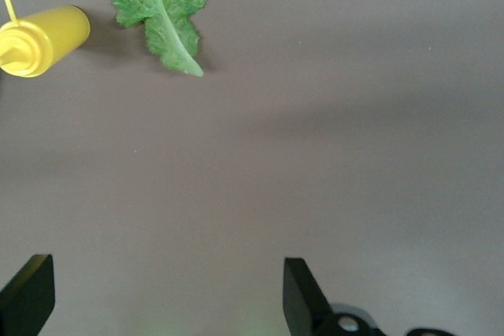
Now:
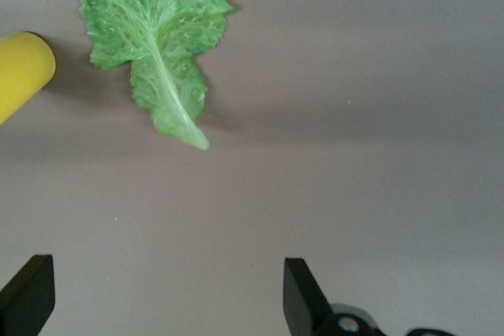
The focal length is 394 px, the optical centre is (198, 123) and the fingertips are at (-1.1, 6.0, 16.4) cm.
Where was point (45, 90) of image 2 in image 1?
[81, 49]
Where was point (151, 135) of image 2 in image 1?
[160, 76]
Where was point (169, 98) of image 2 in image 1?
[174, 41]
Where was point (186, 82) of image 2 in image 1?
[184, 32]
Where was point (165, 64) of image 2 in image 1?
[169, 18]
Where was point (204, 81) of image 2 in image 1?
[196, 33]
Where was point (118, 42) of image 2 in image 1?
[135, 8]
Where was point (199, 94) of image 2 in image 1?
[194, 40]
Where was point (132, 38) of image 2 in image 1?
[145, 2]
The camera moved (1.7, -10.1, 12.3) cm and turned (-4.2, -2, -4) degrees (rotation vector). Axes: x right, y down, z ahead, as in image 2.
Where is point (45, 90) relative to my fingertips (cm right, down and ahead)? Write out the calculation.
Match in image 1: (81, 49)
Lens distortion: small
With the camera's turn undone = (81, 49) rotated by (4.2, 2, 4) degrees = (100, 12)
Disparity in y = 12 - 90 = -78 px
Pixels from centre = 12 - 123 = -111 px
Depth = (focal length × move down - pixels from centre × move ahead) / disparity = (394 × (-10.1) - (-111) × 12.3) / (-78) = (-3979.4 - (-1365.3)) / (-78) = -2614.1 / (-78) = 33.5 cm
Right of the camera = (x - centre x) × depth / focal length = (45 - 198) × 33.5 / 394 = -13.0 cm
Down from the camera = (y - centre y) × depth / focal length = (90 - 123) × 33.5 / 394 = -2.8 cm
From the fingertips = (right, down, depth) - fingertips = (-13.0, -2.8, 33.5) - (-1.1, 6.0, 16.4) = (-11.9, -8.8, 17.1) cm
Would the fingertips close on that exact spot? no
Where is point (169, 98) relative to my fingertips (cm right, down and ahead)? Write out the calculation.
Match in image 1: (174, 41)
Lens distortion: small
With the camera's turn undone = (174, 41) rotated by (4.2, 2, 4) degrees = (194, 9)
Disparity in y = 9 - 98 = -89 px
Pixels from centre = 9 - 123 = -114 px
Depth = (focal length × move down - pixels from centre × move ahead) / disparity = (394 × (-10.1) - (-114) × 12.3) / (-89) = (-3979.4 - (-1402.2)) / (-89) = -2577.2 / (-89) = 29.0 cm
Right of the camera = (x - centre x) × depth / focal length = (169 - 198) × 29.0 / 394 = -2.1 cm
Down from the camera = (y - centre y) × depth / focal length = (98 - 123) × 29.0 / 394 = -1.8 cm
From the fingertips = (right, down, depth) - fingertips = (-2.1, -1.8, 29.0) - (-1.1, 6.0, 16.4) = (-1.0, -7.8, 12.6) cm
Would the fingertips close on that exact spot? no
